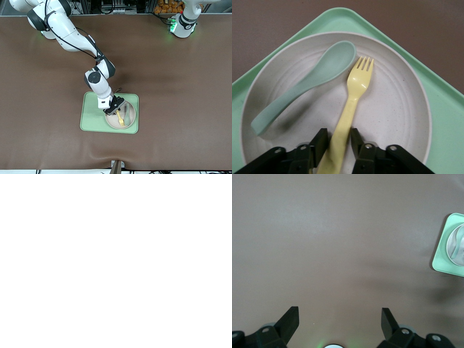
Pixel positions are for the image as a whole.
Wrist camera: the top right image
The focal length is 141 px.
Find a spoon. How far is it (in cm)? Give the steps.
Location: (311, 80)
Edges: (254, 131), (353, 45)
Size in the image = √((353 - 254)² + (131 - 45)²) = 131 px
Actual size ≈ 14.1 cm
Distance from the camera = focal length · actual size / size in the image = 141 · 14.1 / 131 = 15.2 cm
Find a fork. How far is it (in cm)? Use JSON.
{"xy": [357, 87], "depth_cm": 16.1}
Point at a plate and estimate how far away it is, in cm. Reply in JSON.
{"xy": [395, 109], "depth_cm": 16.3}
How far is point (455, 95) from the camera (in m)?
0.167
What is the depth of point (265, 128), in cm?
14.0
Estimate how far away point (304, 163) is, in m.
0.091
